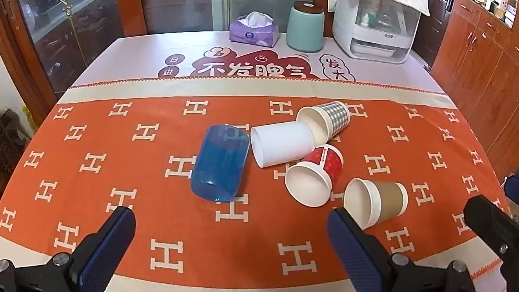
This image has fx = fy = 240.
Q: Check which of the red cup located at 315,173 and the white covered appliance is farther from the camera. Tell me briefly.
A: The white covered appliance is further away.
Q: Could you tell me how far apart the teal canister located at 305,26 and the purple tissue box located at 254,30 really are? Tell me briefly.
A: roughly 6.0 in
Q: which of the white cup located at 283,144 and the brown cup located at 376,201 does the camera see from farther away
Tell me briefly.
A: Farther: the white cup
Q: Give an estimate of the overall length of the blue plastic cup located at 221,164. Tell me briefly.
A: I'd say 4.6 in.
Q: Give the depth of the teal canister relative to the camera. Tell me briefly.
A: About 24.4 in from the camera.
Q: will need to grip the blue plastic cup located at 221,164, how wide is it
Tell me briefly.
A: About 2.8 in.
